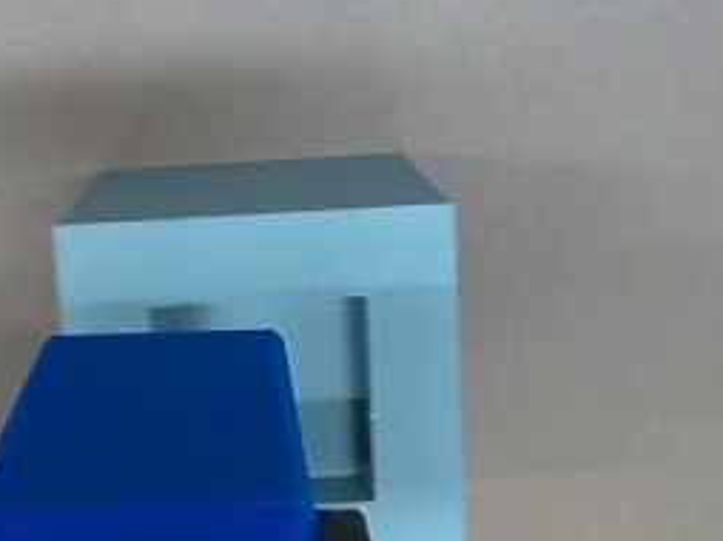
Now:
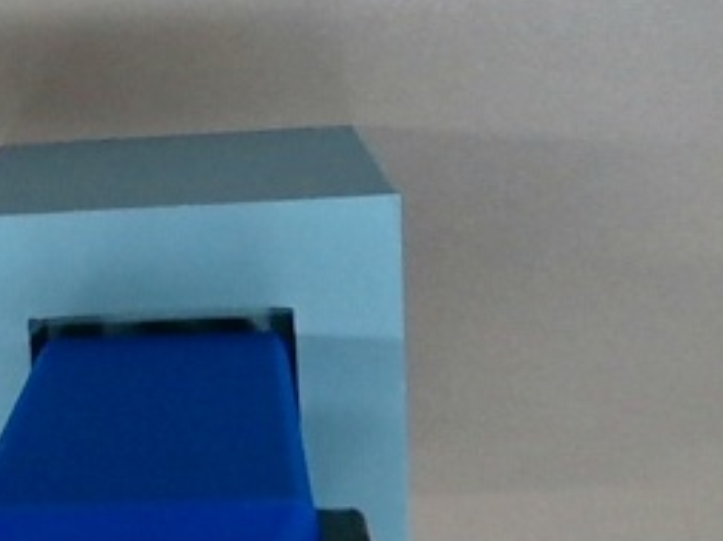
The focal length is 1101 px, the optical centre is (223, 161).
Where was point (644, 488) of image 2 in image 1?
[662, 472]
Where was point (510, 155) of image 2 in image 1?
[540, 178]
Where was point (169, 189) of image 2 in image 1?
[261, 202]
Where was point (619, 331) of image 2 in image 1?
[637, 332]
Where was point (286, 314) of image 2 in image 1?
[359, 304]
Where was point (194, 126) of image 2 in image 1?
[268, 155]
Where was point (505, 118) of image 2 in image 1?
[535, 146]
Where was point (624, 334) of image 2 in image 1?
[642, 335]
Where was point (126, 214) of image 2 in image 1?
[231, 220]
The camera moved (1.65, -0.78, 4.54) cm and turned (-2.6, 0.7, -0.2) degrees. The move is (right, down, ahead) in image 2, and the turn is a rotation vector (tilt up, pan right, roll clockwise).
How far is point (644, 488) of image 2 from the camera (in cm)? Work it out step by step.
Match in image 1: (662, 472)
Lens distortion: small
With the camera's turn undone = (662, 472) rotated by (2.6, -0.7, 0.2) degrees = (641, 419)
Disparity in y = 419 - 488 = -69 px
Pixels from centre = 419 - 161 = 258 px
Depth = (focal length * move down - pixels from centre * move ahead) / disparity = (1101 * (-0.78) - 258 * 4.54) / (-69) = (-858.78 - 1171.32) / (-69) = -2030.1 / (-69) = 29.4 cm
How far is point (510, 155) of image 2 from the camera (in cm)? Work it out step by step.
Match in image 1: (540, 178)
Lens distortion: small
With the camera's turn undone = (540, 178) rotated by (2.6, -0.7, 0.2) degrees = (526, 129)
Disparity in y = 129 - 155 = -26 px
Pixels from centre = 129 - 161 = -32 px
Depth = (focal length * move down - pixels from centre * move ahead) / disparity = (1101 * (-0.78) - (-32) * 4.54) / (-26) = (-858.78 - (-145.28)) / (-26) = -713.5 / (-26) = 27.4 cm
